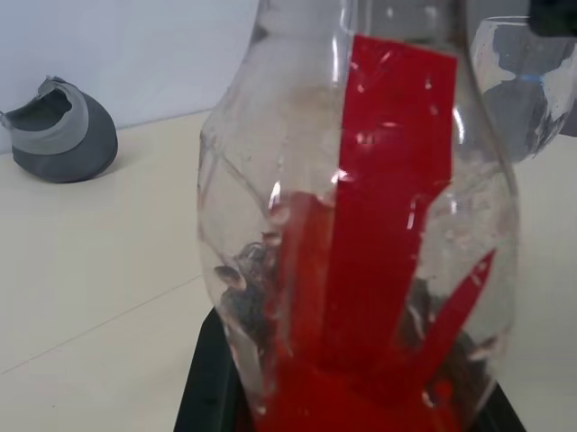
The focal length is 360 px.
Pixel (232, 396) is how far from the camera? Roughly 6.2 cm from the viewpoint.
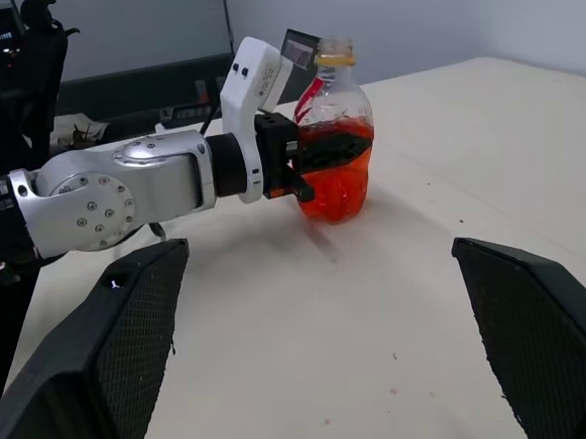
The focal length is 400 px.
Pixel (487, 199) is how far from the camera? Roughly 37.4 cm from the viewpoint.
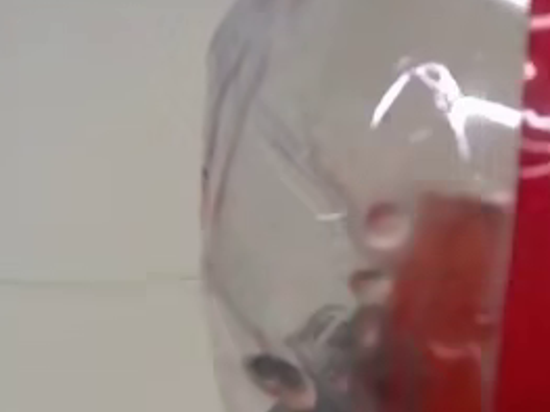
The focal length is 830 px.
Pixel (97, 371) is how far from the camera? Roughly 22.5 cm from the viewpoint.
